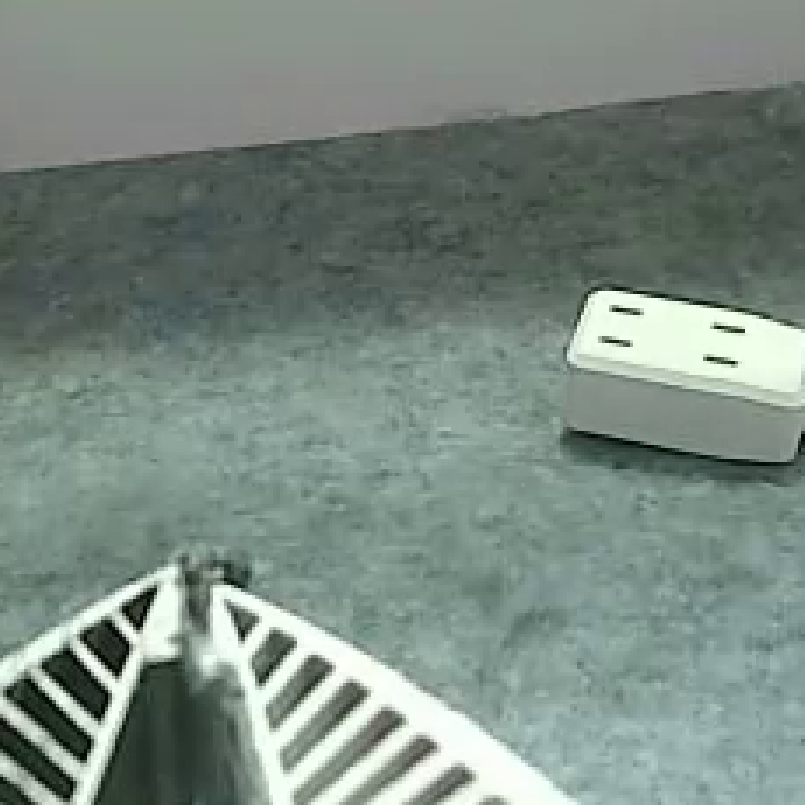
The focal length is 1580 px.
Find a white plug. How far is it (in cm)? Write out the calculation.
Pixel: (666, 372)
Opposite edges: (691, 453), (720, 309)
Size in the image = √((720 - 691)² + (453 - 309)²) = 147 px
Real size ≈ 3.2 cm
Distance from the camera = focal length · real size / size in the image = 1580 · 3.2 / 147 = 34.4 cm
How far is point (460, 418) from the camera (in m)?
0.35
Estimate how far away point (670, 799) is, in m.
0.26
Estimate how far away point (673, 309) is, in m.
0.34
